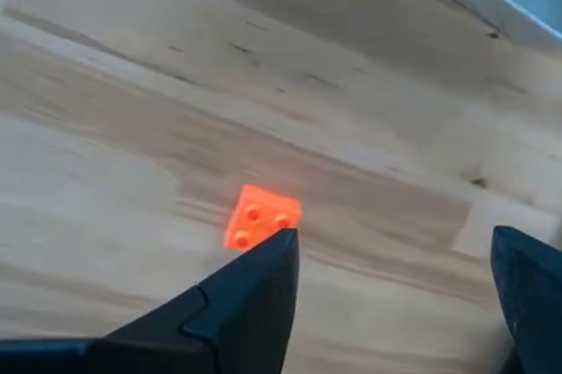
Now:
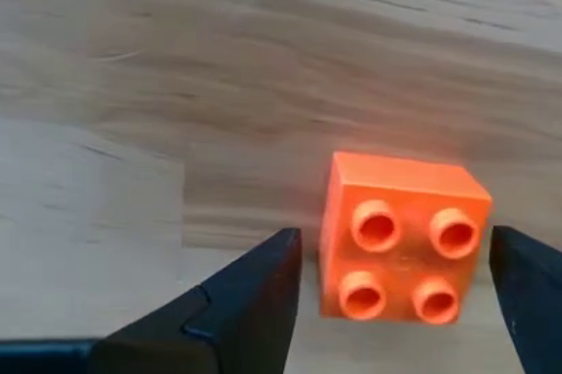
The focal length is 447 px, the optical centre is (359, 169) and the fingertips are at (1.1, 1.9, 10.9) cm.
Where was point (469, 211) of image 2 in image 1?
[290, 216]
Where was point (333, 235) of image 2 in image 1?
[236, 216]
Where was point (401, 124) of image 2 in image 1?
[275, 178]
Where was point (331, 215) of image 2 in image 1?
[237, 208]
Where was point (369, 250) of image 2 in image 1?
[248, 223]
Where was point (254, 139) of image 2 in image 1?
[215, 174]
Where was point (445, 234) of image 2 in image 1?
[279, 222]
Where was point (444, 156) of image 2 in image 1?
[289, 194]
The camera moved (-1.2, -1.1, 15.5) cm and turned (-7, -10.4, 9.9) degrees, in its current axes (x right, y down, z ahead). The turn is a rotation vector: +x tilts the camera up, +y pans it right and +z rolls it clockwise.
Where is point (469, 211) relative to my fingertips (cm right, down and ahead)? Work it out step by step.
Same point in image 1: (290, 216)
Lens distortion: small
Corrected for the turn = (290, 216) rotated by (7, 10.4, -9.9) degrees = (376, 165)
Parallax in x = 376 - 469 = -93 px
Pixels from centre = 376 - 359 = 17 px
Depth = (focal length × move right - pixels from centre × move ahead) / parallax = (447 × (-1.2) - 17 × 15.5) / (-93) = (-536.4 - 263.5) / (-93) = -799.9 / (-93) = 8.6 cm
Right of the camera = (x - centre x) × depth / focal length = (469 - 359) × 8.6 / 447 = 2.1 cm
Down from the camera = (y - centre y) × depth / focal length = (211 - 169) × 8.6 / 447 = 0.8 cm
From the fingertips = (right, down, depth) - fingertips = (2.1, 0.8, 8.6) - (1.1, 1.9, 10.9) = (1.0, -1.1, -2.3) cm
Between the fingers? no
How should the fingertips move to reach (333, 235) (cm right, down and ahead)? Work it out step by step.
Same point in image 1: (236, 216)
Lens distortion: small
Corrected for the turn = (236, 216) rotated by (7, 10.4, -9.9) degrees = (325, 174)
Parallax in y = 174 - 235 = -61 px
Pixels from centre = 174 - 169 = 5 px
Depth = (focal length × move down - pixels from centre × move ahead) / parallax = (447 × (-1.1) - 5 × 15.5) / (-61) = (-491.7 - 77.5) / (-61) = -569.2 / (-61) = 9.3 cm
Right of the camera = (x - centre x) × depth / focal length = (333 - 359) × 9.3 / 447 = -0.5 cm
Down from the camera = (y - centre y) × depth / focal length = (235 - 169) × 9.3 / 447 = 1.4 cm
From the fingertips = (right, down, depth) - fingertips = (-0.5, 1.4, 9.3) - (1.1, 1.9, 10.9) = (-1.6, -0.5, -1.6) cm
Between the fingers? yes
